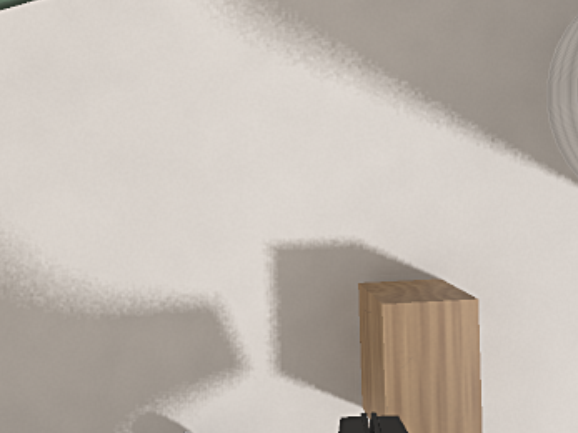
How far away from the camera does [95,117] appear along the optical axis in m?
0.15

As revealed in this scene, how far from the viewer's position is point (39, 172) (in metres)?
0.15

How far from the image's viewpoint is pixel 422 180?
16.2 cm

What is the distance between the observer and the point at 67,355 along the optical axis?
0.16m

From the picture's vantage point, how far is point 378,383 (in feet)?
0.48

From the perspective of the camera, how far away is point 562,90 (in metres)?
0.16

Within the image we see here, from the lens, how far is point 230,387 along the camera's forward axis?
0.16 meters
